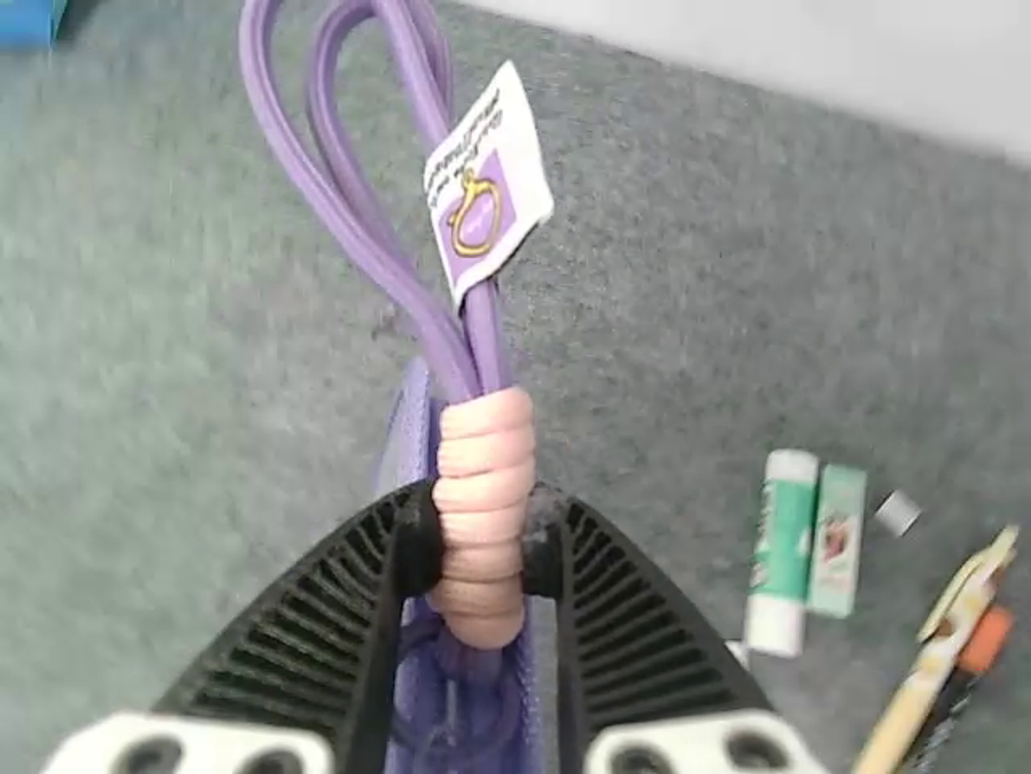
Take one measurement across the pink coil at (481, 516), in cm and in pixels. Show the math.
Real size ≈ 1.4 cm
Opposite edges: (440, 513), (523, 520)
Size in pixels = √((523 − 440)² + (520 − 513)²) = 83 px
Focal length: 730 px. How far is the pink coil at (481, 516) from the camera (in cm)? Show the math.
Distance from the camera = focal length × real size ÷ size in pixels = 730 × 1.4 ÷ 83 = 12.3 cm
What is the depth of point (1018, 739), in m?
0.270
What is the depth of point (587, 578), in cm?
10.4
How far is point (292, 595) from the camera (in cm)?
9.9
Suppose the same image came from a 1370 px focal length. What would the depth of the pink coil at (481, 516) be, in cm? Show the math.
Distance from the camera = focal length × real size ÷ size in pixels = 1370 × 1.4 ÷ 83 = 23.1 cm
